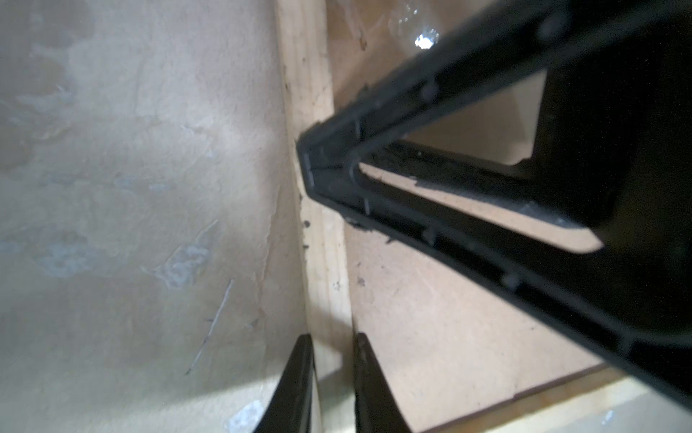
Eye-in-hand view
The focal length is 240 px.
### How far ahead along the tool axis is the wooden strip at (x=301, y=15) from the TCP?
It's 3.4 cm.

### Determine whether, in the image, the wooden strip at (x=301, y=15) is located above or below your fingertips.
The wooden strip at (x=301, y=15) appears above the fingertips in the image.

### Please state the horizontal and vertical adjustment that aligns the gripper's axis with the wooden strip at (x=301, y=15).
The gripper should go 0.9 cm to the left and 10.5 cm up.

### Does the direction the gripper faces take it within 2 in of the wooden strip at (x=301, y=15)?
no

